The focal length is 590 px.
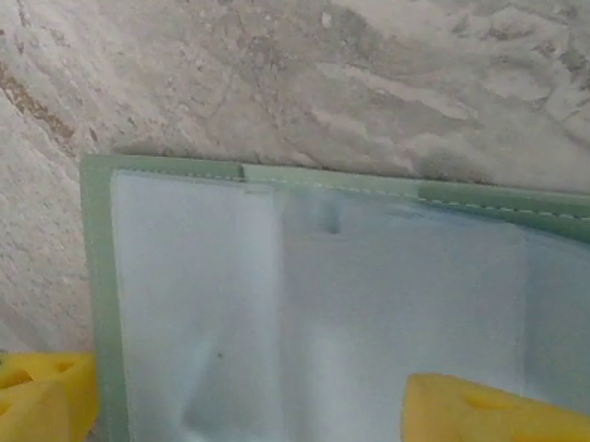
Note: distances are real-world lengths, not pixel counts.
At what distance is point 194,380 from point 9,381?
62 mm

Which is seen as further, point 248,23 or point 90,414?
point 90,414

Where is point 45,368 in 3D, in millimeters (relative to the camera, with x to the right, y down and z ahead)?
(-79, 47, 181)

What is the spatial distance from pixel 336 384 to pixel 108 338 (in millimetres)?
95

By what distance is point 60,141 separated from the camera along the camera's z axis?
0.184m

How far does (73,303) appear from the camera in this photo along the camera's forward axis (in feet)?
0.669

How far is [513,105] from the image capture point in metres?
0.103

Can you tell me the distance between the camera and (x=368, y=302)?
117 mm

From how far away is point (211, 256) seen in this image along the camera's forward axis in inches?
6.02

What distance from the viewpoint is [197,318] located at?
162 mm

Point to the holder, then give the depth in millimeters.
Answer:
[347,320], 121 millimeters

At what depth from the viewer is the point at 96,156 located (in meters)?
0.172

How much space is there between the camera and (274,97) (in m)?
0.131

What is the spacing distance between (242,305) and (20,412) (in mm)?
77

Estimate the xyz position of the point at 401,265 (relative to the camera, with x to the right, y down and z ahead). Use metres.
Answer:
(0.020, 0.008, 0.114)

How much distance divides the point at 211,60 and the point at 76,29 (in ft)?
0.182

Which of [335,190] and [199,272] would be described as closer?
[335,190]

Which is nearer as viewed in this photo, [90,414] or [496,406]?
[496,406]
